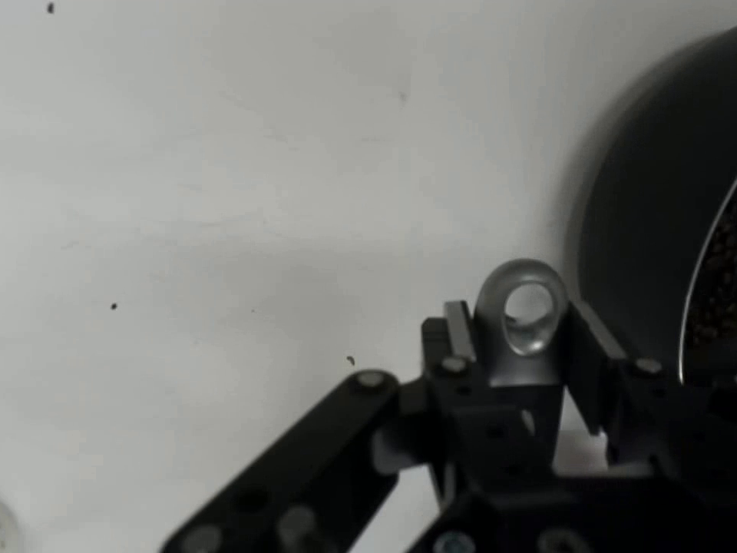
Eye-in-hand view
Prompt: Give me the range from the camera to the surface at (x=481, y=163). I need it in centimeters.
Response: Roughly 28.8 cm from the viewpoint.

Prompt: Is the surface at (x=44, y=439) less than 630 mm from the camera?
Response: yes

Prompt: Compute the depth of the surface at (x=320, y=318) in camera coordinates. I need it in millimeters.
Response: The surface at (x=320, y=318) sits about 301 mm away.

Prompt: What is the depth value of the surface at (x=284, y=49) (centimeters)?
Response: Somewhere near 25.0 cm.

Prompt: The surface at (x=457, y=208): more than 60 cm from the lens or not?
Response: no

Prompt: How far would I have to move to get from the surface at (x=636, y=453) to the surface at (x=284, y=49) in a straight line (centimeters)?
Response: roughly 21.4 cm

